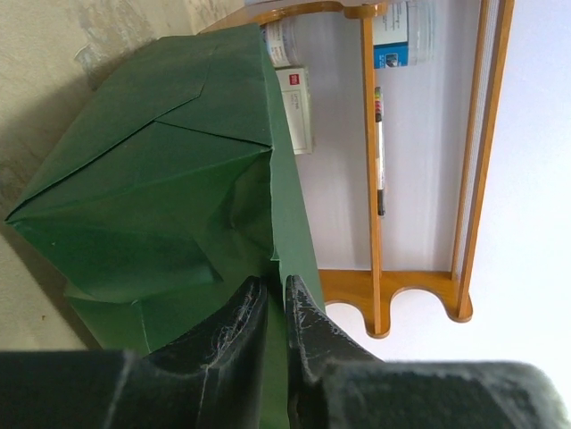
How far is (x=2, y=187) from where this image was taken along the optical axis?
180mm

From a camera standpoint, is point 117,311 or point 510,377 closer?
point 510,377

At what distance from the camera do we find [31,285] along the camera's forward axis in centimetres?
19.4

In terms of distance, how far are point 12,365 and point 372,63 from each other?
40.4cm

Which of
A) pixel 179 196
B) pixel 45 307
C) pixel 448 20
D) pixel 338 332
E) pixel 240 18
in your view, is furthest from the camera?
pixel 448 20

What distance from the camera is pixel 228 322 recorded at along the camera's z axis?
0.095 metres

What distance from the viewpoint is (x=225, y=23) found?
0.405 meters

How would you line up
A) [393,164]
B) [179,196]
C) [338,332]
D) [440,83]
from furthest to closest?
[393,164] → [440,83] → [179,196] → [338,332]

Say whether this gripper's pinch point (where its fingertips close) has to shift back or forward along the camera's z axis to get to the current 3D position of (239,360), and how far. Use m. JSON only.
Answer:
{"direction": "back", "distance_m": 0.067}

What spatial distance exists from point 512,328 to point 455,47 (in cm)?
57.6

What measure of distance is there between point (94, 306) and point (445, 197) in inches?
22.18

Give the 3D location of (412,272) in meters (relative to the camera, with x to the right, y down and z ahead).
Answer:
(0.241, 0.109, 0.719)

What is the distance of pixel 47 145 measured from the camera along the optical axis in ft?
0.671

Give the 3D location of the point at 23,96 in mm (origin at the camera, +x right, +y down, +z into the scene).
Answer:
(-129, -58, 191)

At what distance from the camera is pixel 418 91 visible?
52.8cm

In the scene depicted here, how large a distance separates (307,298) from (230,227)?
4.4 centimetres

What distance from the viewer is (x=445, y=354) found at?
2.795ft

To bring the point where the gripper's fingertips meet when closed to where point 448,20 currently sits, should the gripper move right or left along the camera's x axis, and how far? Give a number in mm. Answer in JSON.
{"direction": "right", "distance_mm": 206}

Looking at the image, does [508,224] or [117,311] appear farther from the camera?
[508,224]

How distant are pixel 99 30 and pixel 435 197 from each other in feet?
1.744

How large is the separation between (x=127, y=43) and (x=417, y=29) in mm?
284

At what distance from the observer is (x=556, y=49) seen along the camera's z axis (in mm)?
465

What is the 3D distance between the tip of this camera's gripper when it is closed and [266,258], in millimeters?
14

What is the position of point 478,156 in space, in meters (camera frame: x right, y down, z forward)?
(0.242, -0.072, 0.472)

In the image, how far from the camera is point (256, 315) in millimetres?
106

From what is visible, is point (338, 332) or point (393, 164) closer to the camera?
point (338, 332)

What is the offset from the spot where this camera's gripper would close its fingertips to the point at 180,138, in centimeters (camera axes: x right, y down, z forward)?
(-3.7, -5.5, 0.2)
